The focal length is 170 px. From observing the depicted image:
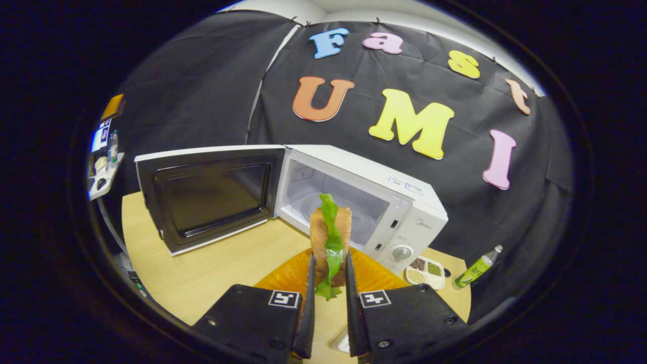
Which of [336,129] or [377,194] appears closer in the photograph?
[377,194]

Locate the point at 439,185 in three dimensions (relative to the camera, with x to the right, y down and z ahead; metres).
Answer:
(0.486, -0.001, 0.563)

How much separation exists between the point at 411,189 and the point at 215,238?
0.503 m

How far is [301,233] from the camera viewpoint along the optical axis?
454 millimetres

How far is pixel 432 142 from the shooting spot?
553mm

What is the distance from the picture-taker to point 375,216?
1.830ft

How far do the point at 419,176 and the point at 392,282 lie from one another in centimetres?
65.0

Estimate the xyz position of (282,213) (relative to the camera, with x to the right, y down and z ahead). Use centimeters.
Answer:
(-13.1, 9.6, 47.3)

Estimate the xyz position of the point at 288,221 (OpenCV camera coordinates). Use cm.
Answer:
(-11.4, 12.5, 47.1)

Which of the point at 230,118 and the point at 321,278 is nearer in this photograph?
the point at 321,278

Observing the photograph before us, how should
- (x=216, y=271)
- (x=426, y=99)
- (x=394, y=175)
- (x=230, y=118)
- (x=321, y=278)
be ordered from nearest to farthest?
1. (x=321, y=278)
2. (x=216, y=271)
3. (x=394, y=175)
4. (x=426, y=99)
5. (x=230, y=118)

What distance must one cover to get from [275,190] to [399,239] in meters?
0.347

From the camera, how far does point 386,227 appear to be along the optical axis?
0.323 metres

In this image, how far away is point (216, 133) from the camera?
31.54 inches

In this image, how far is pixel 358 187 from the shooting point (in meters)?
0.329

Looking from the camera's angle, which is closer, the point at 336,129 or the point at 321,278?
the point at 321,278

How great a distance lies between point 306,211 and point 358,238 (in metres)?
0.189

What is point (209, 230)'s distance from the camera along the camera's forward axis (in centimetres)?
29.6

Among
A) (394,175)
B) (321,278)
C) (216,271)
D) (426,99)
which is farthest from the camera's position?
(426,99)

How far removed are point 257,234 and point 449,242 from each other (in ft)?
2.678

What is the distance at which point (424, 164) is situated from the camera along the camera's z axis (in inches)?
23.14

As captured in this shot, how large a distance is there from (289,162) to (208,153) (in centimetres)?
21.8

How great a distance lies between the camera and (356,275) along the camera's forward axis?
9.1 cm
